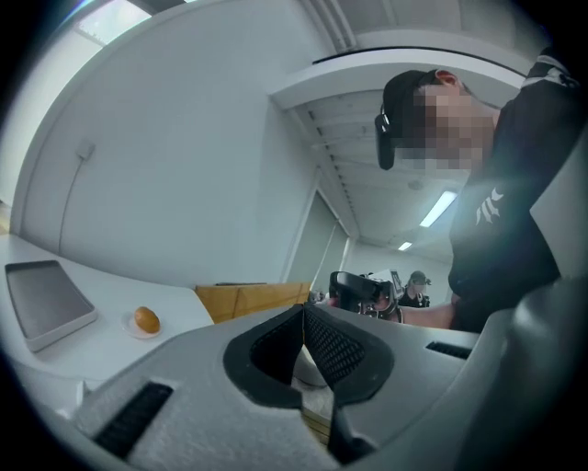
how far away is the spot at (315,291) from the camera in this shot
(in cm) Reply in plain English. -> From the viewpoint of this photo, the spot at (315,291) is 312.6 centimeters away.
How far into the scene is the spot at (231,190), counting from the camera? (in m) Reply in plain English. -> The camera sees the spot at (231,190) at a depth of 0.834 meters.
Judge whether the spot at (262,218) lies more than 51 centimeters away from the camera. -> yes
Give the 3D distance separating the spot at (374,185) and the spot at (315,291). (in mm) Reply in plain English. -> A straight line from the spot at (374,185) to the spot at (315,291) would be 2527 millimeters long.
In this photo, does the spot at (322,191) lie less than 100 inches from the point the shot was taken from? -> yes
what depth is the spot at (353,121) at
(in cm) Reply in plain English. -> From the viewpoint of this photo, the spot at (353,121) is 105.2 centimeters away.
